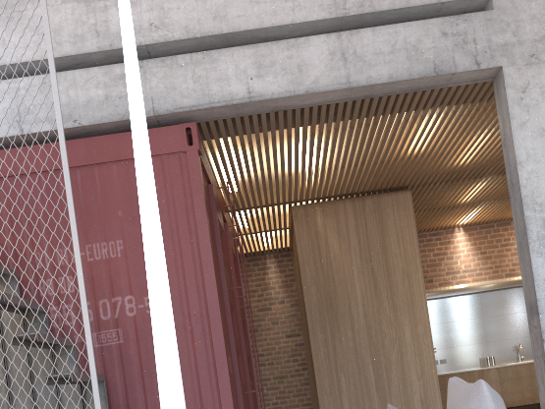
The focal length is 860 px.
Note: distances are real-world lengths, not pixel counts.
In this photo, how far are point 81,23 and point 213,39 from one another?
1.02 m

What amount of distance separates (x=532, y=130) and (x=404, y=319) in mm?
4111

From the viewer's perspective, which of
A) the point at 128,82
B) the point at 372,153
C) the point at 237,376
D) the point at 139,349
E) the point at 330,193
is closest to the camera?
the point at 128,82

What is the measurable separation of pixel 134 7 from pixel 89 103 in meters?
0.82

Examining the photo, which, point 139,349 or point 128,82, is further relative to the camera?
point 139,349

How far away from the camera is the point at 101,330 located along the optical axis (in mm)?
6700

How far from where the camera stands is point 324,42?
6995mm

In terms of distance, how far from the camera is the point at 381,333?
1039cm

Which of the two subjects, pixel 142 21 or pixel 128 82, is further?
pixel 142 21

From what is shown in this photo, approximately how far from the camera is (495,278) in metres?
14.5

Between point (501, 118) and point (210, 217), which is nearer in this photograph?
point (501, 118)

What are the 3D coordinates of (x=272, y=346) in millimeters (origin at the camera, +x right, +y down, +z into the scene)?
(-2, 2364, 14314)

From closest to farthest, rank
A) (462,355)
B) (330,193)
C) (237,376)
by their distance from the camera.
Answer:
(237,376), (330,193), (462,355)

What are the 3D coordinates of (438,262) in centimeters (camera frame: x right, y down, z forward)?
(280, 96, 1454)

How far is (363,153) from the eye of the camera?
29.7 ft

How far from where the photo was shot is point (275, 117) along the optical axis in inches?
307

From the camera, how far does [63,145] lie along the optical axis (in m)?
5.85

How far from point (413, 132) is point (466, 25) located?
1617 millimetres

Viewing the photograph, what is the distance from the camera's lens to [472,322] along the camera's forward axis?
13.9m

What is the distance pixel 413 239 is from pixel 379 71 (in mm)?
4041

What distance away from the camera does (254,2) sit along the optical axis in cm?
707

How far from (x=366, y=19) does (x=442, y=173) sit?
3.74 m

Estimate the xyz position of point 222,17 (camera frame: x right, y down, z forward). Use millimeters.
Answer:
(-386, -1420, 7055)
